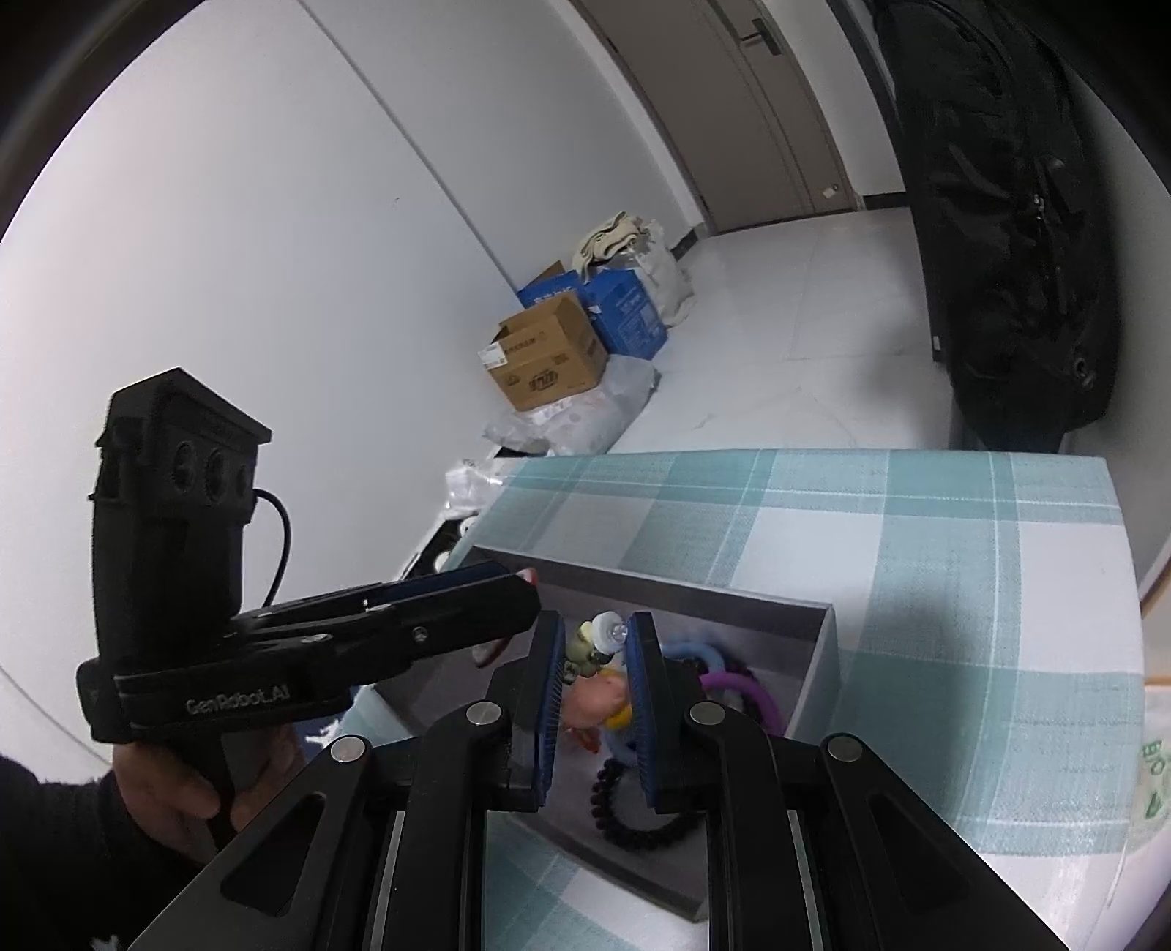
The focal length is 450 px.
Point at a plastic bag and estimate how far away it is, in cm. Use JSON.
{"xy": [583, 424], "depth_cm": 106.6}
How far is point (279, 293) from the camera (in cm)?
75.6
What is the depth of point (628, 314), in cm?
124.9
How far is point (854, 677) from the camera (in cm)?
15.0
